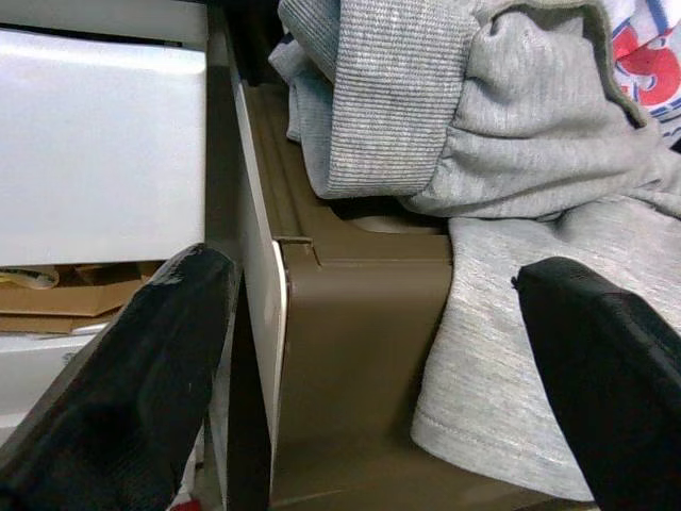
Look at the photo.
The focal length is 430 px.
**Please report the distance between the lens and the point at (413, 162). (Unit: inches) Format: JSON**
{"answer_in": 6.3}

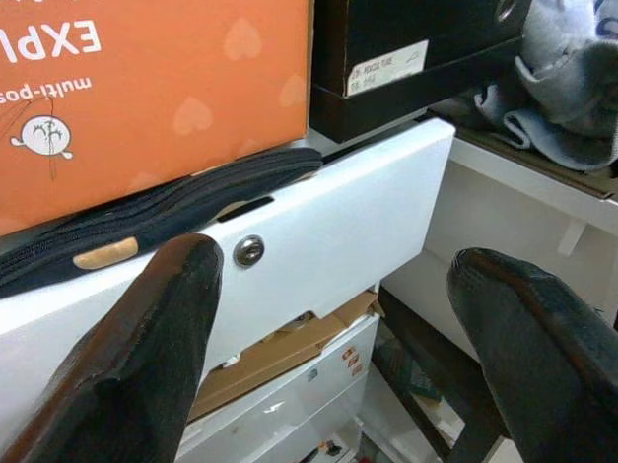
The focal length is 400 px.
**Please report the distance between the lens and the point at (264, 436). (Unit: inches) Format: JSON**
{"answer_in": 20.0}

